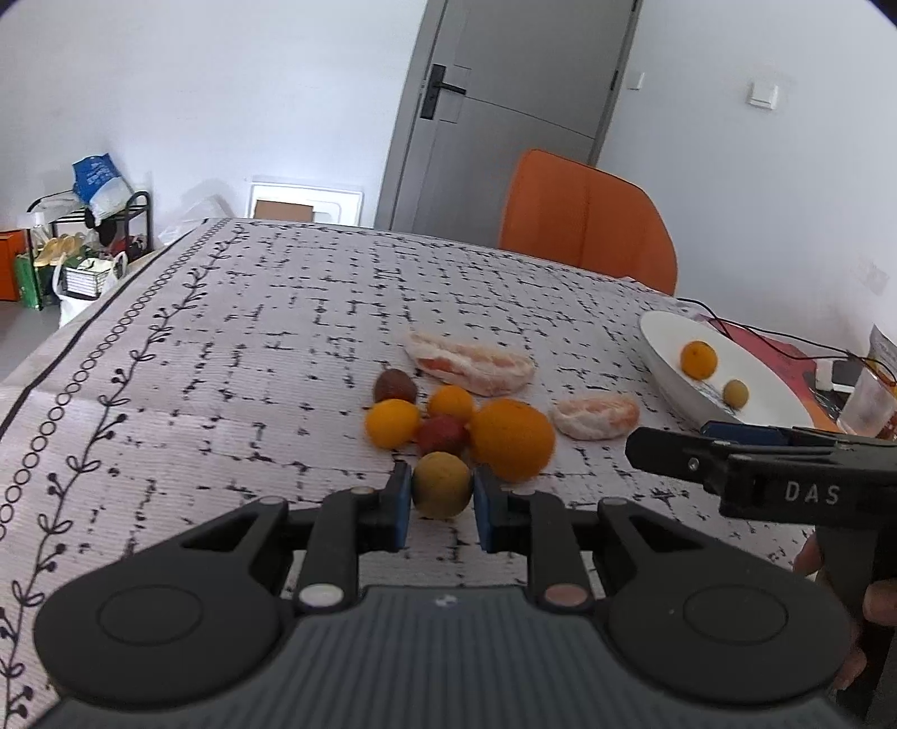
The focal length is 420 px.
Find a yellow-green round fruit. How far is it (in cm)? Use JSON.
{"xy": [440, 483], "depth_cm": 13.7}
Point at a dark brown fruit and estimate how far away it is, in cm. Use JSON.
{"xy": [395, 384], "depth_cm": 21.2}
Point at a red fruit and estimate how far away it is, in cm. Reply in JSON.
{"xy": [442, 434], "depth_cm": 18.8}
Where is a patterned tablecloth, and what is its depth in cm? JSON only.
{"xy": [252, 336], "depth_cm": 23.7}
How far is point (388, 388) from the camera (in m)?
0.210
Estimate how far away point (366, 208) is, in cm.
156.3
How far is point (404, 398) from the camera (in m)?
0.210
